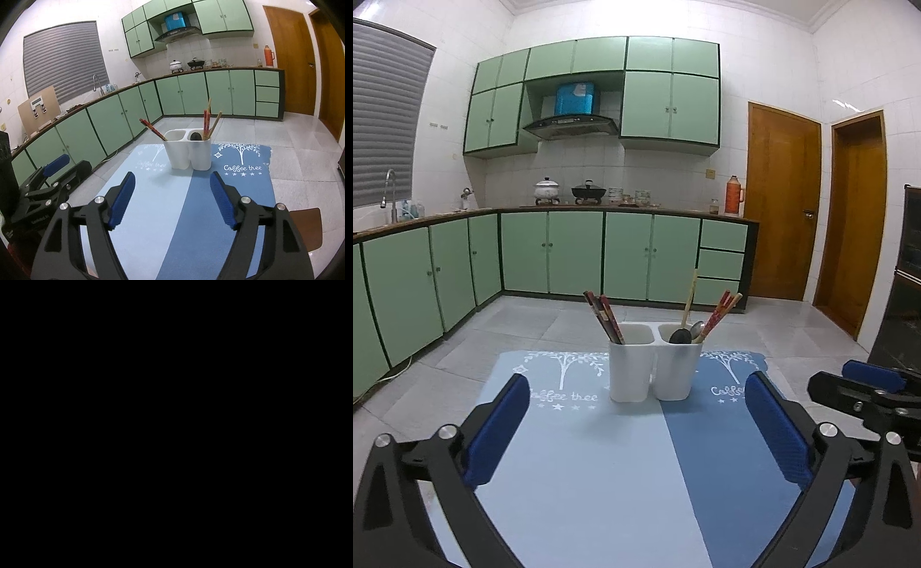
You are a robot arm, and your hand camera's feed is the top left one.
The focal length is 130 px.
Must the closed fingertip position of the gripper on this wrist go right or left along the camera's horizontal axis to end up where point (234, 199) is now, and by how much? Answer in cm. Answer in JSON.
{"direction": "right", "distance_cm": 4.0}

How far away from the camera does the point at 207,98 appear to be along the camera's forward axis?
1945mm

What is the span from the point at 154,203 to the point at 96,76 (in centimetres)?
202.6

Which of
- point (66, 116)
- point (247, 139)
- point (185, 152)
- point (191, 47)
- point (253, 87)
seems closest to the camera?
point (185, 152)

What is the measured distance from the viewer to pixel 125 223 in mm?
301

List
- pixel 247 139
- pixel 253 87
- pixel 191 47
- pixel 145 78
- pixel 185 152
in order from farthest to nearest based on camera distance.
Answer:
pixel 145 78, pixel 191 47, pixel 253 87, pixel 247 139, pixel 185 152

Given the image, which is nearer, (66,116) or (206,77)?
(66,116)

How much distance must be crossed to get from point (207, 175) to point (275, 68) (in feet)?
6.001

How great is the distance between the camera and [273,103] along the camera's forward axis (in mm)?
1433

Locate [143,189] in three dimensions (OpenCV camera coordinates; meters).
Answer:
(-0.098, 0.162, 0.408)

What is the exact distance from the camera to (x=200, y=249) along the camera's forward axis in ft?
0.690

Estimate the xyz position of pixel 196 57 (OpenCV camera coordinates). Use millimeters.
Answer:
(441, -1571, 2099)

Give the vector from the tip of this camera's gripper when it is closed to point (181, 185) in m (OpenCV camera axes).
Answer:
(0.026, 0.103, 0.266)

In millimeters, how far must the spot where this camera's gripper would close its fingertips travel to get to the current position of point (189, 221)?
228

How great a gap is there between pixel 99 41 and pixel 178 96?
6.057 feet

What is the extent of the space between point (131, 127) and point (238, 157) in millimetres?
1682

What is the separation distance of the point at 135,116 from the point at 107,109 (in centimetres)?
50.0

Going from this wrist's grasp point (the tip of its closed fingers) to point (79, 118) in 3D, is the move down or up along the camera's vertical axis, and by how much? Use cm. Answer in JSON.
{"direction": "up", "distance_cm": 28.7}

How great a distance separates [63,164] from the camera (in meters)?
0.167

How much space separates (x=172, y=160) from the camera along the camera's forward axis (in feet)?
1.466

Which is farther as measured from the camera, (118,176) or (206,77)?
(206,77)

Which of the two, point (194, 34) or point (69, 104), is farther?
point (194, 34)

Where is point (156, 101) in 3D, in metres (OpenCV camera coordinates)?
(-0.298, -0.731, 2.352)

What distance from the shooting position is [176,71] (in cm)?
217.2

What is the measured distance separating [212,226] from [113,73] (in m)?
2.582

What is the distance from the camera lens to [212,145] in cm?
53.6

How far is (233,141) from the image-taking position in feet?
4.597
